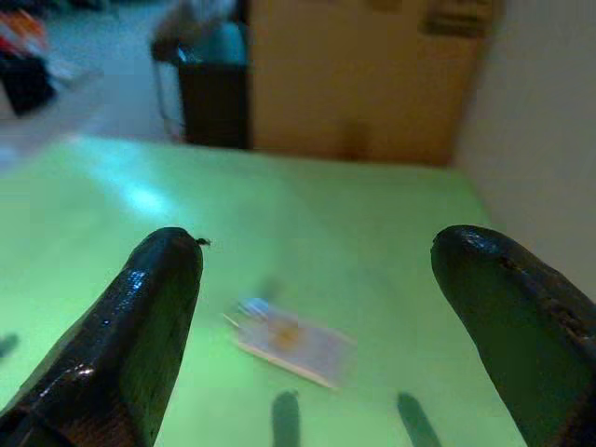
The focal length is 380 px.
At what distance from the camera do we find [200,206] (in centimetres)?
43.5

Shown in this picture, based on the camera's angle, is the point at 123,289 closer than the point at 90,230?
Yes

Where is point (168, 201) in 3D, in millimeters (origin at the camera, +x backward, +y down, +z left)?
(-440, -24, 153)

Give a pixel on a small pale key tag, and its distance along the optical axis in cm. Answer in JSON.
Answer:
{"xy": [293, 345], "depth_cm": 28.9}

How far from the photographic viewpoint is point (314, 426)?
0.797 feet

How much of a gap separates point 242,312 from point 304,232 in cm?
12.7

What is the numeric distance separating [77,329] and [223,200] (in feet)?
1.286

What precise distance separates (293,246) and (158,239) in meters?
0.303

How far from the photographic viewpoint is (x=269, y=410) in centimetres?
24.9

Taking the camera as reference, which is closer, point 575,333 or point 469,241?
point 575,333

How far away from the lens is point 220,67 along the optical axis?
87.4 cm

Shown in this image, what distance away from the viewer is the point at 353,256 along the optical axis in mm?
380

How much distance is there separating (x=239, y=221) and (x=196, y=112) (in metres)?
0.634

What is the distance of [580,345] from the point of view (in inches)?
2.32

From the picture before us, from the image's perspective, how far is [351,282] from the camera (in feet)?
1.146

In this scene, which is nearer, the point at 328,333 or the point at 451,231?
the point at 451,231

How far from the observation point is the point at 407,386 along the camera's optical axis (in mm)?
269

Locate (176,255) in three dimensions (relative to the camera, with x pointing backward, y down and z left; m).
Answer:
(-0.083, 0.008, 0.027)
